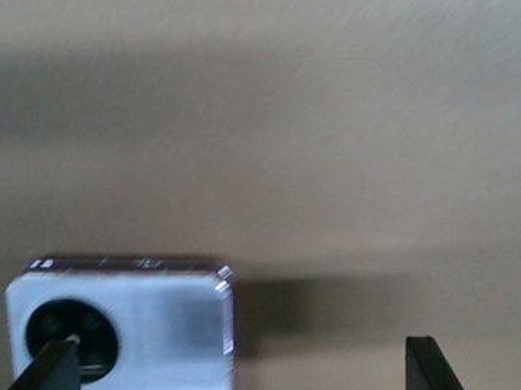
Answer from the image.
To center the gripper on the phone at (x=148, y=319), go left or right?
left
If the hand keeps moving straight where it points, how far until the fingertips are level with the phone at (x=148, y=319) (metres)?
0.017 m
